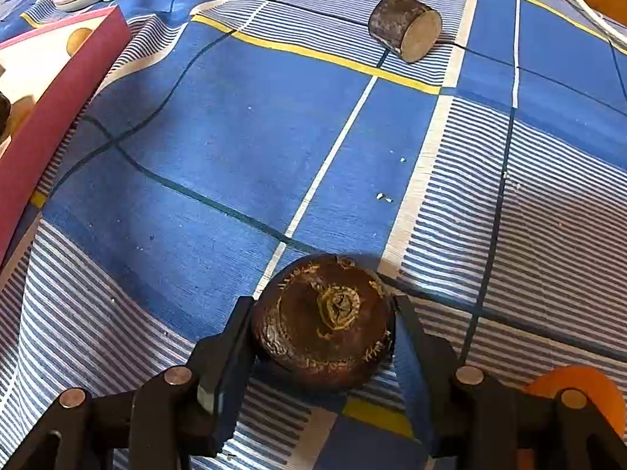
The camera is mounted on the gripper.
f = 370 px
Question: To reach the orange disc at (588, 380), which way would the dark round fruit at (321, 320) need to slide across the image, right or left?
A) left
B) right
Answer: B

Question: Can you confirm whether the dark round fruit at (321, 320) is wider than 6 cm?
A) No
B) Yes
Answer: A

